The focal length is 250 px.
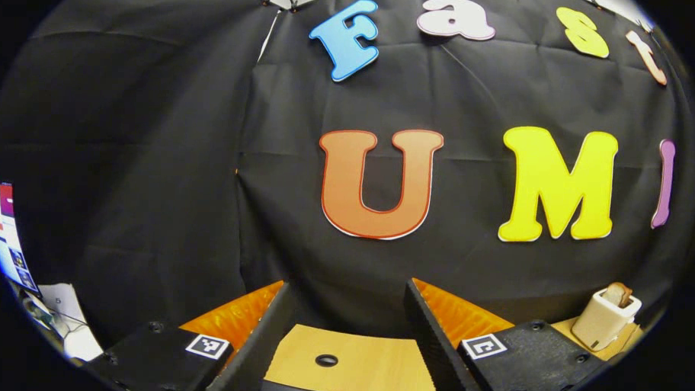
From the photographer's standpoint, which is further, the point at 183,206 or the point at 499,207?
the point at 183,206

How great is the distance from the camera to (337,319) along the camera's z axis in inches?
23.01

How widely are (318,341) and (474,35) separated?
996mm

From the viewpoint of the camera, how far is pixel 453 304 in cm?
10.4

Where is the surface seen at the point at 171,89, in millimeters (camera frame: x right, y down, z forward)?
(-489, -320, 474)

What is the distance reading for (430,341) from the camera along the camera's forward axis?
0.09m

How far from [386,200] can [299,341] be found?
1.602ft

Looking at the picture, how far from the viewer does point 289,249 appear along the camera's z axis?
0.60 meters

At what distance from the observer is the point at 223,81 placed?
0.59 metres

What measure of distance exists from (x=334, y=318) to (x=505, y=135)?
662 mm

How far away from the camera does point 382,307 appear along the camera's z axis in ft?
1.72

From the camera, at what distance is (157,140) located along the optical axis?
1.567 feet

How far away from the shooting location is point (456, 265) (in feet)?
1.52

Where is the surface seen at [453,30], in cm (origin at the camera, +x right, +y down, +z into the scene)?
(27.2, -48.0, 44.3)

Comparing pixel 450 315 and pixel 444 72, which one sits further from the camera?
pixel 444 72

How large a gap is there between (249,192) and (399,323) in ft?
1.83

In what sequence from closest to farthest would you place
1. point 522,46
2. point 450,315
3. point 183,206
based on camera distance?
point 450,315 < point 522,46 < point 183,206

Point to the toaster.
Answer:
(605,318)
